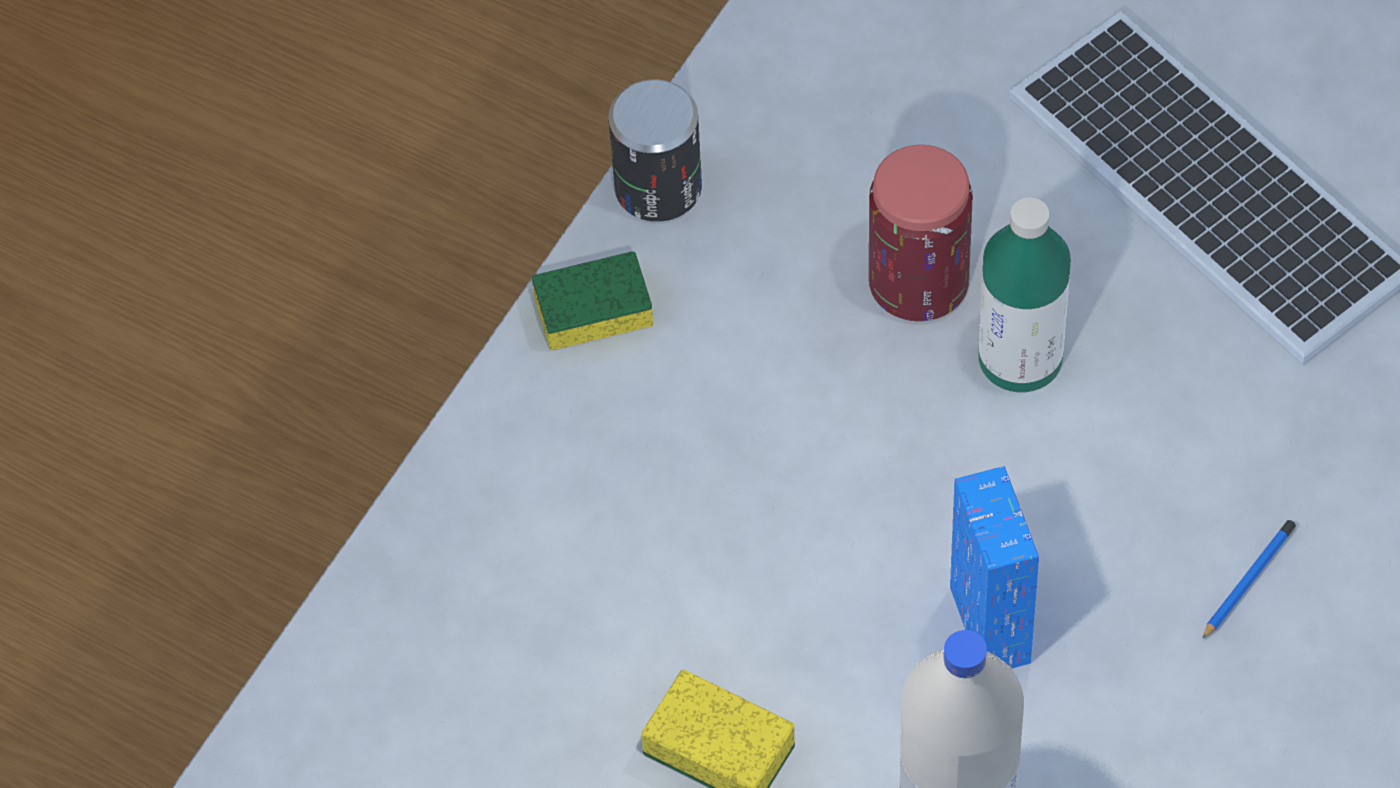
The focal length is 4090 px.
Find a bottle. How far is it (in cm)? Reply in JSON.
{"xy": [1024, 300], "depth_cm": 323.3}
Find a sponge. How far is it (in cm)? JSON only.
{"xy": [717, 736], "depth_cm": 315.1}
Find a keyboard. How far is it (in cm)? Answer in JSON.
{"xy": [1212, 185], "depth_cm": 343.1}
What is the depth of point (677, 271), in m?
3.423
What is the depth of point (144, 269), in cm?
425.9
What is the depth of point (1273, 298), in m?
3.370
